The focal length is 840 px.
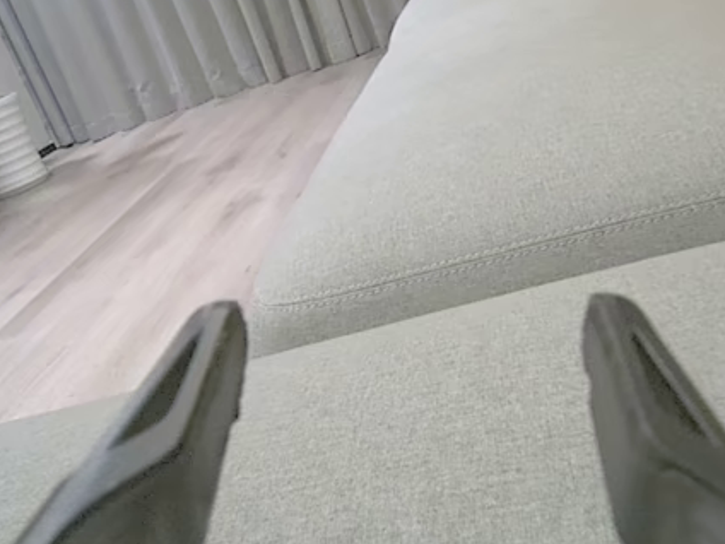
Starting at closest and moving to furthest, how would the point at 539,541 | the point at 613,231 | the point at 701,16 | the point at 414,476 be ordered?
1. the point at 539,541
2. the point at 414,476
3. the point at 613,231
4. the point at 701,16

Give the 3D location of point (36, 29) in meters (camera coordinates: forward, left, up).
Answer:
(3.863, 1.474, 1.099)

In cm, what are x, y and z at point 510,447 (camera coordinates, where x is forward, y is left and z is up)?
(30.6, -5.4, -6.4)

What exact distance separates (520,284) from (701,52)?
33.2 centimetres

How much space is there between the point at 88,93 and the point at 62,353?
259.5cm

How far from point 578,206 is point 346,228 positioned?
7.44 inches

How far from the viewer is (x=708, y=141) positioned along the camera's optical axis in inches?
23.08

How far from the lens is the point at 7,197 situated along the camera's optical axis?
3.340m

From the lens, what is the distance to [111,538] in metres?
0.074

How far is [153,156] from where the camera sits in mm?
3163

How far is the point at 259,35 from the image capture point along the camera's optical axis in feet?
12.250

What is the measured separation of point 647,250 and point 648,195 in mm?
39

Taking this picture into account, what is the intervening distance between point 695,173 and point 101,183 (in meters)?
2.688

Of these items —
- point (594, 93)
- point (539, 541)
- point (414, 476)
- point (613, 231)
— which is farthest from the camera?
point (594, 93)

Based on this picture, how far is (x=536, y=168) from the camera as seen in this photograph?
2.080 ft

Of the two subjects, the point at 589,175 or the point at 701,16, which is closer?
the point at 589,175

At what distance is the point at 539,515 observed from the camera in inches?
10.54

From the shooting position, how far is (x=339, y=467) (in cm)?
33.1

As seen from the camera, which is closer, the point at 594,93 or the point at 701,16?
the point at 594,93

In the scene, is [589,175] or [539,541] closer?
[539,541]

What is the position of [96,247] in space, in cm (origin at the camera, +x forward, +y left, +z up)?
(225.1, 69.7, 6.6)

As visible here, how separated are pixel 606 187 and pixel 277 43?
3.336m

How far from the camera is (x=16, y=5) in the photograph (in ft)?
12.560
